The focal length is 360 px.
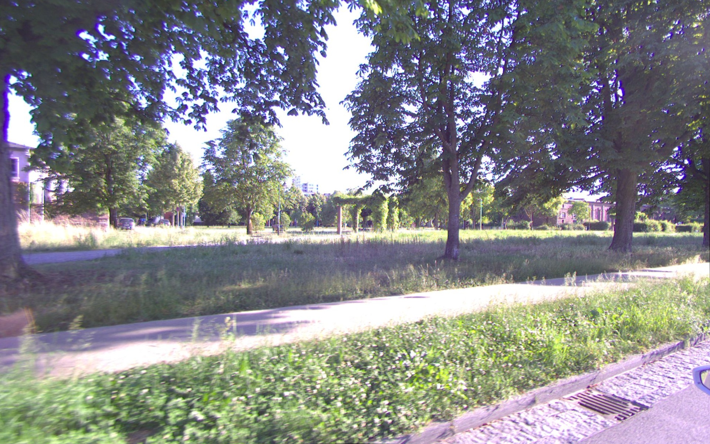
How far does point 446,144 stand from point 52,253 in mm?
11497

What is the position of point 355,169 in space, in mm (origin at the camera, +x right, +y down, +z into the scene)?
(-64, -1900, 12989)

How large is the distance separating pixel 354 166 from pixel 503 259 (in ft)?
18.2

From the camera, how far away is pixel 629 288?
6.35 metres

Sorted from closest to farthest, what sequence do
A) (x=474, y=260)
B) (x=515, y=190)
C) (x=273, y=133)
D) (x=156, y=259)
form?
1. (x=156, y=259)
2. (x=273, y=133)
3. (x=474, y=260)
4. (x=515, y=190)

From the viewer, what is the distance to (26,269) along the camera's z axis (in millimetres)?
5991

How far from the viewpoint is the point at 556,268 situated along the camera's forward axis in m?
9.88

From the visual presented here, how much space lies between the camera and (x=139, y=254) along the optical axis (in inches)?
374

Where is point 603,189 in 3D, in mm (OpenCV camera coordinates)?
(15130, -2065, 22439)

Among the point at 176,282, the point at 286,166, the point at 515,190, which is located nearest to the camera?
the point at 176,282

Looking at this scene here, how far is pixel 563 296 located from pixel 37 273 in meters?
8.83

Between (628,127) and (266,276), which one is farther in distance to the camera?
(628,127)

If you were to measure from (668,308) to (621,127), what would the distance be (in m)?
9.35

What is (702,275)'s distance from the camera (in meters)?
8.29

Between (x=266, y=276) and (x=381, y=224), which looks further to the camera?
(x=381, y=224)

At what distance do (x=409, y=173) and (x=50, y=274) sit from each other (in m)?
10.7

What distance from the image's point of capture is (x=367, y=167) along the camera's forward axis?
13.0 meters

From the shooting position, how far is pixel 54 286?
5.68 m

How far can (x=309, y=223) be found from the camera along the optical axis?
5437 centimetres

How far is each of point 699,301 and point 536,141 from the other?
6967 millimetres

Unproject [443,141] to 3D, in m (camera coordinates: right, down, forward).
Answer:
(2.55, -2.37, 10.83)

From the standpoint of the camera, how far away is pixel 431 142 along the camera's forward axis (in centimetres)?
1333

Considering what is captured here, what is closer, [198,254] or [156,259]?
[156,259]
